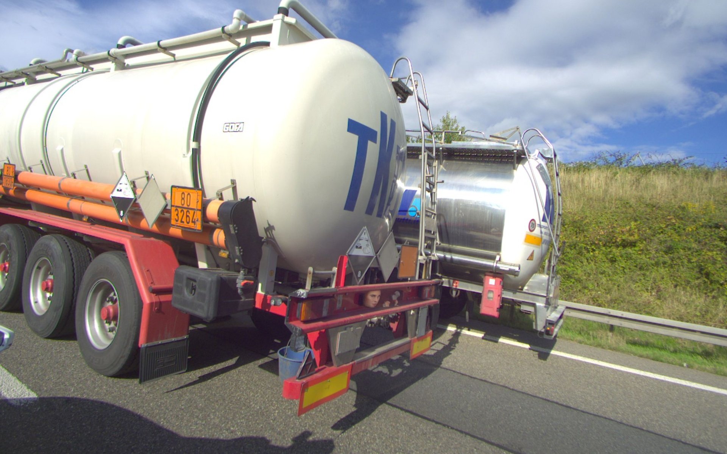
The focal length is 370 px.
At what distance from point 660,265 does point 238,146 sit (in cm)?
1318

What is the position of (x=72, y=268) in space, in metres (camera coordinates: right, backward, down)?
(-2.92, -3.73, 0.30)

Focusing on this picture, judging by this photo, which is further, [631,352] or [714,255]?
[714,255]

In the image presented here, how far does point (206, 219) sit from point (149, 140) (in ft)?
3.83

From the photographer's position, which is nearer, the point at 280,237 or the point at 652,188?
the point at 280,237

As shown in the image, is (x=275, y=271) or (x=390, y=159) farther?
(x=390, y=159)

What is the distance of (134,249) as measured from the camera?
3.04 metres

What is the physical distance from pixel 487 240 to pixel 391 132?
3192 mm

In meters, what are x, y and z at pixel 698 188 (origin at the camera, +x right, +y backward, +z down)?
(13.70, -15.36, -1.93)

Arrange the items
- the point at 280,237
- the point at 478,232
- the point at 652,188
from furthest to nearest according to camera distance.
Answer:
1. the point at 652,188
2. the point at 478,232
3. the point at 280,237

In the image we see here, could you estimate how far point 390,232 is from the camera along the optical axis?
370cm

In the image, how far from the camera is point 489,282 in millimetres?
5855

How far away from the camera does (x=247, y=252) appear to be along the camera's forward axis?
8.42 ft

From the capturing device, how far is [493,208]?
5.70 metres

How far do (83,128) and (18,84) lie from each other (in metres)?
4.02

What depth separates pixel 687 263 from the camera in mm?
10896

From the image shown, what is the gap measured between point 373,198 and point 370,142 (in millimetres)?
441

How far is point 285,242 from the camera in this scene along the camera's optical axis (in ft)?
9.45

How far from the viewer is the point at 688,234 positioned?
11670mm

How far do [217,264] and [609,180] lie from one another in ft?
65.7

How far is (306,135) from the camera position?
2.64m

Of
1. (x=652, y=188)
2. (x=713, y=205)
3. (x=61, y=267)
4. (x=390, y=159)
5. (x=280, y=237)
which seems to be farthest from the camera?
(x=652, y=188)

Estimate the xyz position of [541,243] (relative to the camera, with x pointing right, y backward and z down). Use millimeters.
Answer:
(2758, -5856, 103)
